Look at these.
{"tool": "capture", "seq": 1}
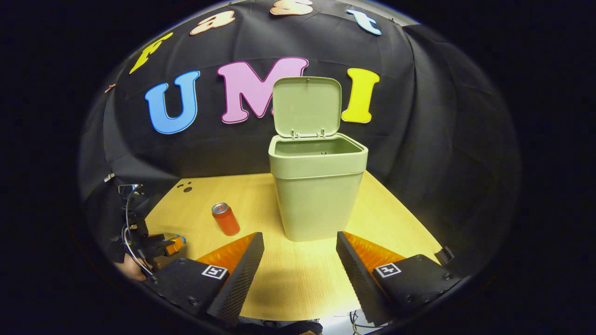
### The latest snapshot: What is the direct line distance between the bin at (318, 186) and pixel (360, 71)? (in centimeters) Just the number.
57.9

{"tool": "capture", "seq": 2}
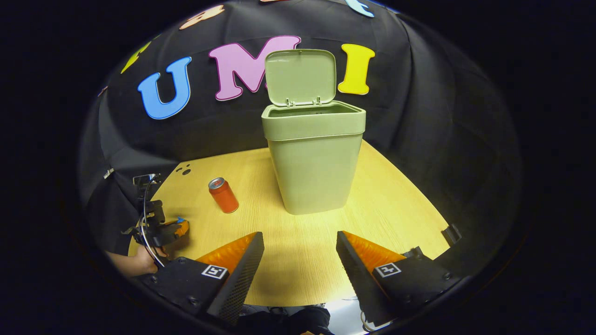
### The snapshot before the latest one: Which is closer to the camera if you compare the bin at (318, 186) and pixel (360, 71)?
bin at (318, 186)

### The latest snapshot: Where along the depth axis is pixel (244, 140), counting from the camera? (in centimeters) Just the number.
68.7

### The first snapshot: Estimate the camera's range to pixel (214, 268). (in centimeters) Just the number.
6.5

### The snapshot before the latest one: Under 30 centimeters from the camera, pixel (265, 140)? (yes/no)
No

